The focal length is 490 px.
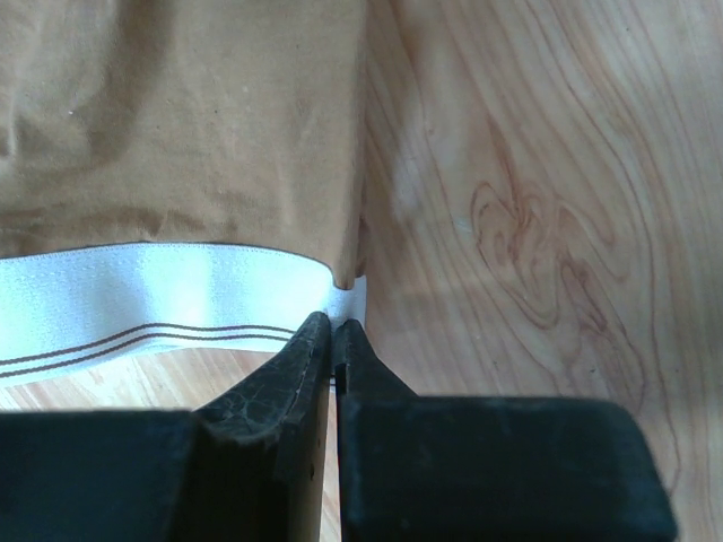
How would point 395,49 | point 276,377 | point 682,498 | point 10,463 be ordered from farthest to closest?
point 682,498 → point 395,49 → point 276,377 → point 10,463

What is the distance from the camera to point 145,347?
167 millimetres

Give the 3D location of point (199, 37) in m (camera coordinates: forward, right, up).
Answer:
(0.130, -0.044, 0.064)

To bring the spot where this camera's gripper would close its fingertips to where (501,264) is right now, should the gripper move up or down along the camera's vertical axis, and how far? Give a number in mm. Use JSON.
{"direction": "up", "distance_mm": 19}

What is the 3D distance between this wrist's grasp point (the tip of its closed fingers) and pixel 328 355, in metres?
0.023

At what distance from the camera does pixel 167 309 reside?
0.528 feet

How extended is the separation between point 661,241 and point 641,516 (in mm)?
111

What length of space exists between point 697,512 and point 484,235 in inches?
4.37

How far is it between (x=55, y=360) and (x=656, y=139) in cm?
18.6

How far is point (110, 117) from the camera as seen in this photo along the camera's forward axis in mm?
146

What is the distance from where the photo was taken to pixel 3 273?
153 mm

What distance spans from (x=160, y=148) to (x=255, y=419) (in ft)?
0.346

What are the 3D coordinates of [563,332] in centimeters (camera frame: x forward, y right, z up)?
(14.0, 5.8, -1.8)

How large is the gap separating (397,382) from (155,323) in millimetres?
103

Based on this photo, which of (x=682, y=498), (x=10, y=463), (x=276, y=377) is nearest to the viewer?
(x=10, y=463)

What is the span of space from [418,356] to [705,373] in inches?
3.12

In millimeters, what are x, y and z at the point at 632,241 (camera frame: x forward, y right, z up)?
(123, 69, 8)

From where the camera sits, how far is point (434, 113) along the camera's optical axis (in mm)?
125

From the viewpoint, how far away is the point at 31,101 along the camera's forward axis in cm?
14.7

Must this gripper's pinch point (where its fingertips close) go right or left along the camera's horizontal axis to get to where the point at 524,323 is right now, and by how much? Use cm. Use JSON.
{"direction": "right", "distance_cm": 5.6}

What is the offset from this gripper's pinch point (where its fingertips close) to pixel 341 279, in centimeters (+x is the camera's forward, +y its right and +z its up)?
(-0.4, 0.3, 1.5)

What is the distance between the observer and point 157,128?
0.476 ft

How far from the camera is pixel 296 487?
0.072 metres

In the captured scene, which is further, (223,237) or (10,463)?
(223,237)

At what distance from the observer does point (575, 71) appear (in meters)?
0.112

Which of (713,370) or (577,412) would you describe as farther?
(713,370)

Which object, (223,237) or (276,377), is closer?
(276,377)
